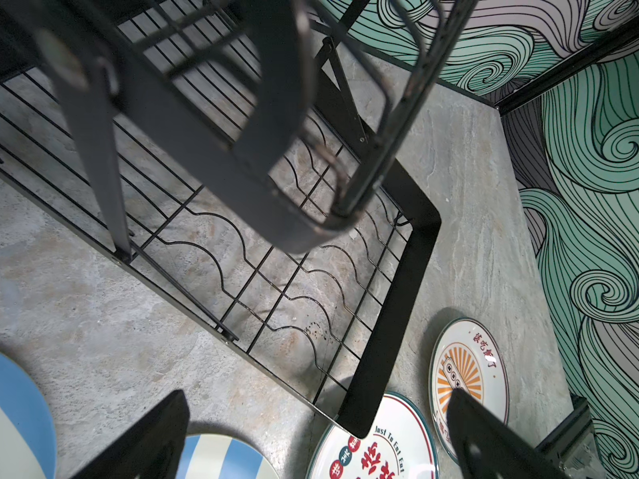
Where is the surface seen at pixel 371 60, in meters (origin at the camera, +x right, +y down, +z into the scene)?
(0.088, -0.284, 0.462)

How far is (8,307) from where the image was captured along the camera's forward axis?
0.640 ft

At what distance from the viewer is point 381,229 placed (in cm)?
39.6

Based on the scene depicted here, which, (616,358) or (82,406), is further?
(616,358)

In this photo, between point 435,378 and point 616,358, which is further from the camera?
point 616,358

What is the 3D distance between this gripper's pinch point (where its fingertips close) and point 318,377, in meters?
0.227

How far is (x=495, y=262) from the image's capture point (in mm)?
554

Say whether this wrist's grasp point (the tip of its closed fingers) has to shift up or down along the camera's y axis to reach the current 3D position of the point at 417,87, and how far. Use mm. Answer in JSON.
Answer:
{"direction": "up", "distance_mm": 95}

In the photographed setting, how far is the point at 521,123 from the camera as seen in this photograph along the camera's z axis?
0.722 metres

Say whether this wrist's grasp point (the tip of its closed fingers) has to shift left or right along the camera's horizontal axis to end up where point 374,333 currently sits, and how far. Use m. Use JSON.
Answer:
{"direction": "right", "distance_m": 0.067}

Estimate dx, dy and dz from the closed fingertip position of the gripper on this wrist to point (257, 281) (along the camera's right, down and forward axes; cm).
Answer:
(-6.6, -1.0, 19.0)

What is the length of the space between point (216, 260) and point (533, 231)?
804mm

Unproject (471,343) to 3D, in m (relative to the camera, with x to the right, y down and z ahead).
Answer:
(0.254, 0.164, 0.449)

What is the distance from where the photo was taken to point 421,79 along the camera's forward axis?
0.084 metres

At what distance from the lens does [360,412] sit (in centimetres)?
26.4

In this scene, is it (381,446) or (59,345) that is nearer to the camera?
(59,345)

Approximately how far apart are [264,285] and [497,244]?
0.524 meters

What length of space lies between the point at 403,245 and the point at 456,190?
214 mm

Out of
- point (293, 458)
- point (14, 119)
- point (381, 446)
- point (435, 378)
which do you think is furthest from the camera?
point (435, 378)

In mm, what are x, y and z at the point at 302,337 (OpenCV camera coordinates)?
(-20, 104, 299)

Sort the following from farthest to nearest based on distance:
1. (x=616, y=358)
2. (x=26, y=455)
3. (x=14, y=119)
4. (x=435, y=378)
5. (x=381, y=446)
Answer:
(x=616, y=358)
(x=435, y=378)
(x=381, y=446)
(x=14, y=119)
(x=26, y=455)

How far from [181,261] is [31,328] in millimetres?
111

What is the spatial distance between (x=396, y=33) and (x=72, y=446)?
2.227 feet

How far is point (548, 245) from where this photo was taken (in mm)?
690

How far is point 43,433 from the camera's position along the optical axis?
0.184 metres

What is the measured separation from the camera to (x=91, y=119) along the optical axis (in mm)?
54

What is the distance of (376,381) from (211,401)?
0.532 feet
